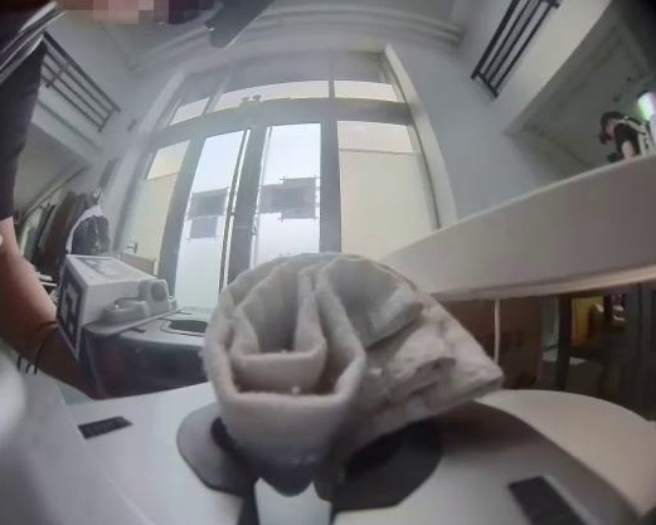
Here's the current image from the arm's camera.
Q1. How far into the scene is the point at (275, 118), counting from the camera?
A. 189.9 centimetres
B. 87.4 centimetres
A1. A.

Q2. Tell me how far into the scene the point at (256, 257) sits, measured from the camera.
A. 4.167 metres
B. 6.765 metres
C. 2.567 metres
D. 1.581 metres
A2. D.

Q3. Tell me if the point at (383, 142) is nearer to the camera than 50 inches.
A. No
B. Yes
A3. A.

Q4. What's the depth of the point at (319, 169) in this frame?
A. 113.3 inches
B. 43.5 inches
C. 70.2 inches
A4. C.

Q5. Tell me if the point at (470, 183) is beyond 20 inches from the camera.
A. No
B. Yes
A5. B.

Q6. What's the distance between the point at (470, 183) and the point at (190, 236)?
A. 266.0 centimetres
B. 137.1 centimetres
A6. A.

